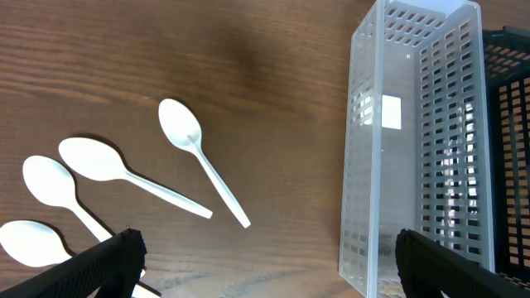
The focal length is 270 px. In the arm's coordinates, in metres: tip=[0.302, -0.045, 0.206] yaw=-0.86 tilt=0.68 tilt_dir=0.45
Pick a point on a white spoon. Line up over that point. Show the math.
White spoon: at (180, 127)
Where the gripper would land: (226, 216)
Error right in the picture: about -0.056 m
Error up in the picture: about 0.099 m
Picture right, in the arm's axes = (cos(yaw), sin(yaw)) = (cos(-0.86), sin(-0.86)) = (0.652, -0.758)
Picture up, in the arm's axes = (-sin(yaw), cos(yaw)) = (0.758, 0.652)
Move = error right * picture right + error up * picture up = -0.056 * (0.652, -0.758) + 0.099 * (0.758, 0.652) = (0.039, 0.107) m
Target = tip + move = (0.302, -0.045) + (0.039, 0.107) = (0.341, 0.062) m
Distance to move = sqrt(0.039^2 + 0.107^2) = 0.114 m
Lined up already (within 0.02 m)? 0.114 >= 0.02, so no
